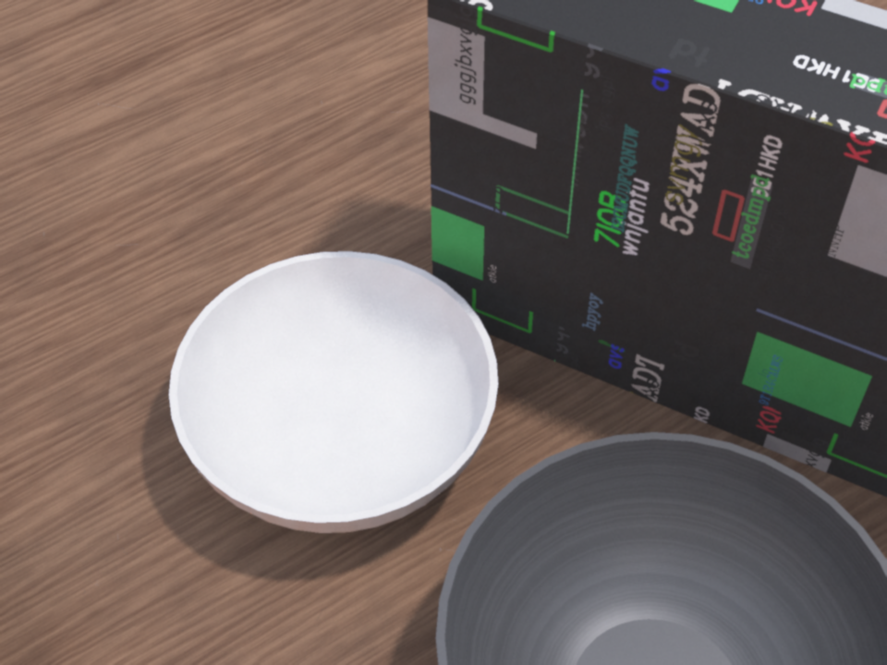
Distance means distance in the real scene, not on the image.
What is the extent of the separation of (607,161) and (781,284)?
0.255 feet

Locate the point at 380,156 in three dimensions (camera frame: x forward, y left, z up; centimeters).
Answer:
(68.8, 3.1, 8.7)

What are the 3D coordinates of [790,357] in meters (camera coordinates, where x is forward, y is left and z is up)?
(0.536, -0.133, -0.010)

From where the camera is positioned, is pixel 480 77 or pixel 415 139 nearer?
pixel 480 77

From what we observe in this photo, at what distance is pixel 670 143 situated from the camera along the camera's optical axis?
482mm

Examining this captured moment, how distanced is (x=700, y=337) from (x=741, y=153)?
0.340 feet

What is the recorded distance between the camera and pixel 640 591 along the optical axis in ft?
1.777

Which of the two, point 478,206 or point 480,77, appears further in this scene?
point 478,206

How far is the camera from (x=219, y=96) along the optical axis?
28.10 inches

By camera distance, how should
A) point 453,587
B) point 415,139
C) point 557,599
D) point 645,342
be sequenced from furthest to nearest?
point 415,139 > point 645,342 > point 557,599 > point 453,587

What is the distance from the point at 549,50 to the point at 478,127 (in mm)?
56

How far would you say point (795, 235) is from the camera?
48.6 centimetres

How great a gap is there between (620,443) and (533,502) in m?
0.039

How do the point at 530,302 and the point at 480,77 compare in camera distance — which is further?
the point at 530,302

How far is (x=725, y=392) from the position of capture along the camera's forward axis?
0.571 m

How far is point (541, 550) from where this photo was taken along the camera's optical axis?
53.0cm

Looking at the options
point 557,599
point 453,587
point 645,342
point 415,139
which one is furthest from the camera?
point 415,139

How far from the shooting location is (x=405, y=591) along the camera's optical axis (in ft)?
1.802

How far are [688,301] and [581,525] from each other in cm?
9.6

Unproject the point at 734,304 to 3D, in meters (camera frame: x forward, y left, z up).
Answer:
(0.528, -0.110, 0.011)

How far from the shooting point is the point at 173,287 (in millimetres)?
640

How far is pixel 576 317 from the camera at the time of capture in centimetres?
58.2

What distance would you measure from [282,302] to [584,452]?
0.159 m
